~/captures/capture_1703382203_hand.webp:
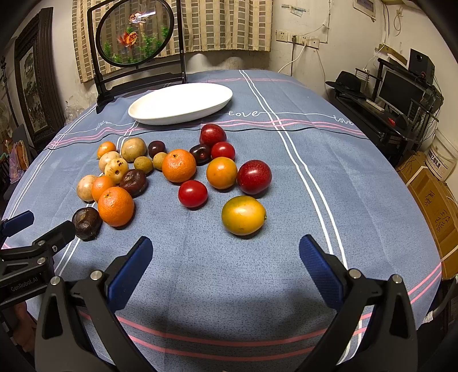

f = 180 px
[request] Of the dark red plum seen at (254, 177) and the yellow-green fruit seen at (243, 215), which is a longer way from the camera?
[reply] dark red plum
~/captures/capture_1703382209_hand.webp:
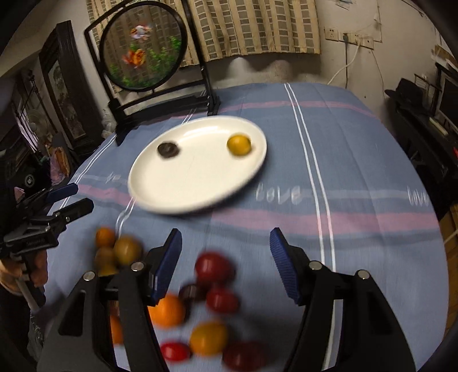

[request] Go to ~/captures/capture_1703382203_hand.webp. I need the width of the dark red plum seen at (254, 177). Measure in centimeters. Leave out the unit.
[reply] 4.0
